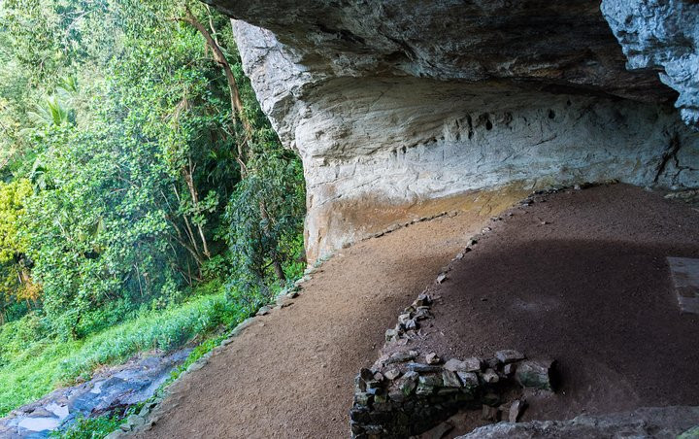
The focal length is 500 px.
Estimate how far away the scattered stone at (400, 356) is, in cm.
382.4
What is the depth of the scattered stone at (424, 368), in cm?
355.5
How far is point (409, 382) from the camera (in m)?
3.496
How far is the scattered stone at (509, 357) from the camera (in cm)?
351.0
